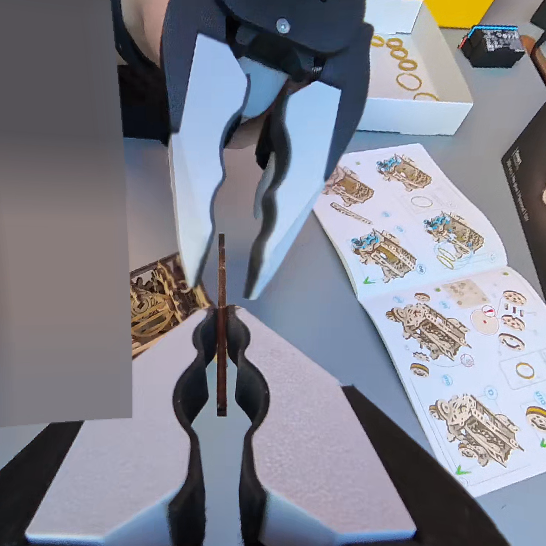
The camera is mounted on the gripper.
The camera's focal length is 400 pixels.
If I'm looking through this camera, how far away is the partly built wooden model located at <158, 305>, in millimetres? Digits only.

279

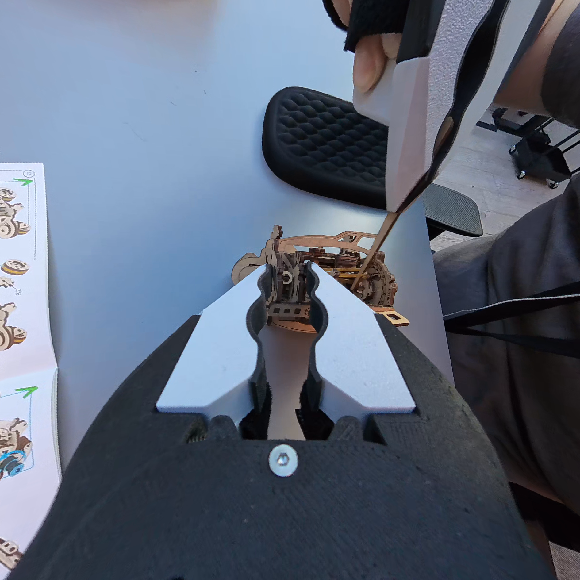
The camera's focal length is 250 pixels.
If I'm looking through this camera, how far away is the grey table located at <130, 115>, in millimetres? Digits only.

219

